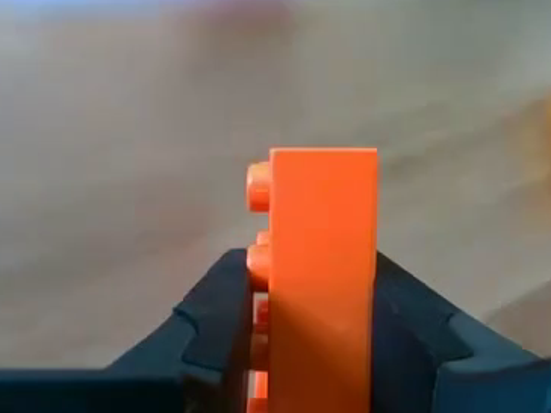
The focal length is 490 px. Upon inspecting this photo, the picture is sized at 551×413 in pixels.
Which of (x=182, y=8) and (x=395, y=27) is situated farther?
(x=395, y=27)

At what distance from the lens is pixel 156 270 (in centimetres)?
15.0

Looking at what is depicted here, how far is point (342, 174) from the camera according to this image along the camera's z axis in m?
0.09

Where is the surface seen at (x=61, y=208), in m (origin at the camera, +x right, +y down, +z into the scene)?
(-0.062, 0.000, 0.140)

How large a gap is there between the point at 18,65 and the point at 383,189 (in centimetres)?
13.0

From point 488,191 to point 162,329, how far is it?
0.574ft

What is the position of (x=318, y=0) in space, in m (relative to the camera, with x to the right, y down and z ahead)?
(0.016, -0.078, 0.183)

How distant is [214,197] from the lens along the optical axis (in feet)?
0.52

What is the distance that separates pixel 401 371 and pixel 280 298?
24 mm

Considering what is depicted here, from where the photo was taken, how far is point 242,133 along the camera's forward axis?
0.17m

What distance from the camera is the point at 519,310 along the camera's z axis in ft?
0.69

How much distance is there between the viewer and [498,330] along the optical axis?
0.670ft

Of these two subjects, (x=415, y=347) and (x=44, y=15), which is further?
(x=44, y=15)

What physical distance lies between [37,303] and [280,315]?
8.3 cm

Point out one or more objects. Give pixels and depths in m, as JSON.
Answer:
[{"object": "orange-red block", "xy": [320, 291], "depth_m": 0.087}]

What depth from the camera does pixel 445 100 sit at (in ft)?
0.67

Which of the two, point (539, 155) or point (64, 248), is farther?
point (539, 155)

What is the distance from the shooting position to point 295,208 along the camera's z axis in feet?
0.28
